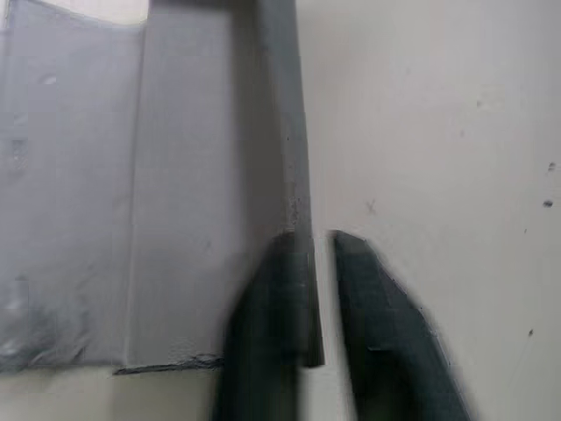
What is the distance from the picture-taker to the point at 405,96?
13.0 centimetres

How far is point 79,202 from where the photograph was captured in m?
0.119

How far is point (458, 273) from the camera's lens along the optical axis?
0.363ft

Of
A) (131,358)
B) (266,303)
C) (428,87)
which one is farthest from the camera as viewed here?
(428,87)

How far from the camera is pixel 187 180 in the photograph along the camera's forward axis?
115 millimetres

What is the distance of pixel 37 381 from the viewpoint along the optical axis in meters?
0.104

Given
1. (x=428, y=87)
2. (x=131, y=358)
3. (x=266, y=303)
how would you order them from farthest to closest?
(x=428, y=87)
(x=131, y=358)
(x=266, y=303)

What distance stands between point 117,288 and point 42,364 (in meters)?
0.032

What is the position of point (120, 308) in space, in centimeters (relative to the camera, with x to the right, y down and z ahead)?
(-4.9, 3.0, 10.5)

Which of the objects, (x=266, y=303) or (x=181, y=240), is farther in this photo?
(x=181, y=240)

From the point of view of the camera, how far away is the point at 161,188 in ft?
0.376

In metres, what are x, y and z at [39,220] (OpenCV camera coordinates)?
(-0.082, 0.003, 0.115)

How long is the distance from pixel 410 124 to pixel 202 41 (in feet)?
0.278

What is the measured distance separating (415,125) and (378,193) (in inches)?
1.22

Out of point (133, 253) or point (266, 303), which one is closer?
point (266, 303)

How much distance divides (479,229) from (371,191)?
38mm

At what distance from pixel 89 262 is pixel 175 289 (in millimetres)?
32

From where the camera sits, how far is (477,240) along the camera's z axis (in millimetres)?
113

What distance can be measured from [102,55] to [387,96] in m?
0.117

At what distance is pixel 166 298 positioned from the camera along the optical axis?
0.102 m

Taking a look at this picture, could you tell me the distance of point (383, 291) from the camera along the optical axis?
0.069m

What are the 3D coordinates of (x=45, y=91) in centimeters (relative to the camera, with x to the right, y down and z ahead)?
(-9.4, -4.8, 13.5)
